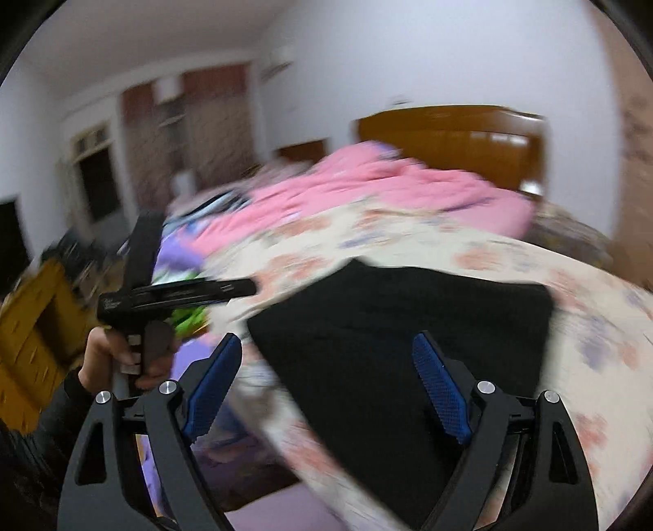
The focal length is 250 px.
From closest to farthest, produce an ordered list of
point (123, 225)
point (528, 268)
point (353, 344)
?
point (353, 344) → point (528, 268) → point (123, 225)

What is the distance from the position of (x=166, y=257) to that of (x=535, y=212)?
75.50 inches

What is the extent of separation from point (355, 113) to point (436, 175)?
1447 millimetres

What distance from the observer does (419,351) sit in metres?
0.112

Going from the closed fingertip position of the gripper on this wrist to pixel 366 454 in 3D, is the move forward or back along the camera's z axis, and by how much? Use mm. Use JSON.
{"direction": "forward", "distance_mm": 23}

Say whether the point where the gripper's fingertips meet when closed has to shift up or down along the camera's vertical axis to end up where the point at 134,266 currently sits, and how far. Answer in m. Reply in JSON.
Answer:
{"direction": "up", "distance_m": 0.041}

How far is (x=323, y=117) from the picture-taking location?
2.720 meters

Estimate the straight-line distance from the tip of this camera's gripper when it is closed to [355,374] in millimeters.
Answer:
103

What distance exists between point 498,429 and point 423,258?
47.2 centimetres

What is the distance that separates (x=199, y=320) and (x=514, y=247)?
747mm

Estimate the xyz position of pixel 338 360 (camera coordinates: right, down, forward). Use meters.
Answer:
(0.010, 0.085, 0.231)

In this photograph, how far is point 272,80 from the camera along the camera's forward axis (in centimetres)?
316.7

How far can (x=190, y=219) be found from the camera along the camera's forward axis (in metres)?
1.026

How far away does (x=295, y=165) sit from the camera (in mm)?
3430

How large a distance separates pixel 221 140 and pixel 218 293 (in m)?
4.437

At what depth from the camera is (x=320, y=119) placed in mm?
2768

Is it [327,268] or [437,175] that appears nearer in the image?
[327,268]

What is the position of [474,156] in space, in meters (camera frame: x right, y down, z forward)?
(1.043, -0.819, 1.443)

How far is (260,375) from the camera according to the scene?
0.303m

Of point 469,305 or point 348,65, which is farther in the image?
point 348,65

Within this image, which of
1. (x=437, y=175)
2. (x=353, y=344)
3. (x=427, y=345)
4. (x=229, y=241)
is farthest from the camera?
(x=437, y=175)

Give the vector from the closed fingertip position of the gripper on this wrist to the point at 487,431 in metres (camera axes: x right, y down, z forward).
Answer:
(0.045, 0.010, -0.078)

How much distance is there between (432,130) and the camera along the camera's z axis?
1656 mm

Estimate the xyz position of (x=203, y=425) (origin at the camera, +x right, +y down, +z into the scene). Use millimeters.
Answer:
(-44, 54, 68)

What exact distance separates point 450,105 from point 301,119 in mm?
2217

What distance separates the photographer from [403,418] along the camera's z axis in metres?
0.167
